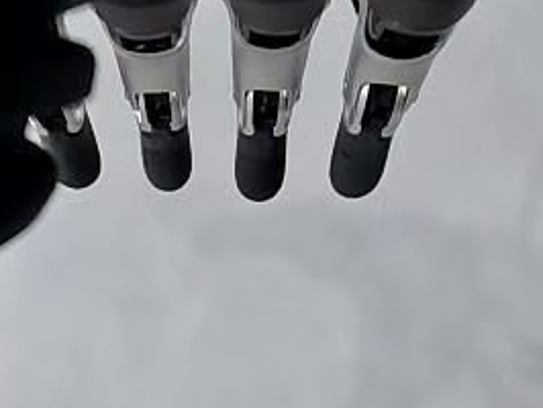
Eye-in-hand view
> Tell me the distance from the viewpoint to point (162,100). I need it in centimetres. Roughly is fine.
15cm
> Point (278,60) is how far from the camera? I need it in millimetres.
143mm
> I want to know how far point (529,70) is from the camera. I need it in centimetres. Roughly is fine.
29cm
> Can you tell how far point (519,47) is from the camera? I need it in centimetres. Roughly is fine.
29cm
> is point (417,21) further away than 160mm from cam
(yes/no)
no
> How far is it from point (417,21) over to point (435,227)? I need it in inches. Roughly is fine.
7in
